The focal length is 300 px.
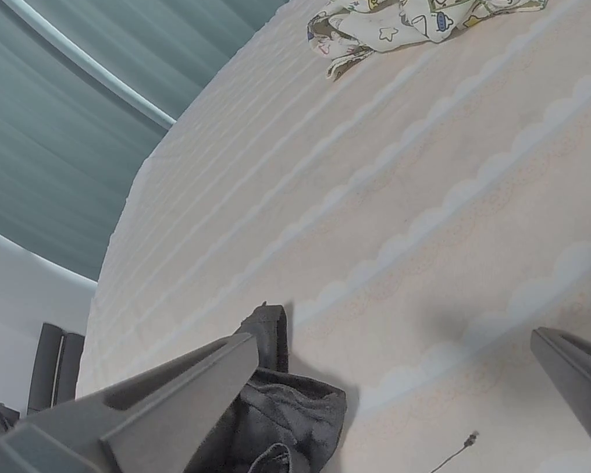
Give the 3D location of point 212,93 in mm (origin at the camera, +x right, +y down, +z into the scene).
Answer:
(-310, -478, 992)

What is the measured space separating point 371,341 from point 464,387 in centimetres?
6.4

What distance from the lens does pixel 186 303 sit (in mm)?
401

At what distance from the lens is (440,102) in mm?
204

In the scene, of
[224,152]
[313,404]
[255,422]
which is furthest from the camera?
[224,152]

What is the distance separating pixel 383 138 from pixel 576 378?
0.224 meters

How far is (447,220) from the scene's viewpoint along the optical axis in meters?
0.168

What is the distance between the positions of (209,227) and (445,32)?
1.263ft

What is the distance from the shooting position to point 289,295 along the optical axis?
0.253m

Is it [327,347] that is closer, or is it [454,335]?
[454,335]

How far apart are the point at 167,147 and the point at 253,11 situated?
2.516 ft

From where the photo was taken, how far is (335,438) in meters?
0.164

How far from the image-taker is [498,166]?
0.494 ft

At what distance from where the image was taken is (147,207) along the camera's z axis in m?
0.871

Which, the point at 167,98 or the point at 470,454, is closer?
the point at 470,454

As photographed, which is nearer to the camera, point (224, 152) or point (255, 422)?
point (255, 422)

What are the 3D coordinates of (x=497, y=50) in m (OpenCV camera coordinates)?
(0.157, -0.151, 0.176)

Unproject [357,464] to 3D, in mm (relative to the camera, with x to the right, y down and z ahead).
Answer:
(27, 133, 154)

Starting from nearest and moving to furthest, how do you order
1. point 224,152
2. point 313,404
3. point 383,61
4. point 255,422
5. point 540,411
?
1. point 540,411
2. point 313,404
3. point 255,422
4. point 383,61
5. point 224,152

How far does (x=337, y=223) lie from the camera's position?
0.242m

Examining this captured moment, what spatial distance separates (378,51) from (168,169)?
747 mm

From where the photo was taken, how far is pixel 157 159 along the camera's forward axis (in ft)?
3.820

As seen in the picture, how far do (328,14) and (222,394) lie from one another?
1.336 feet
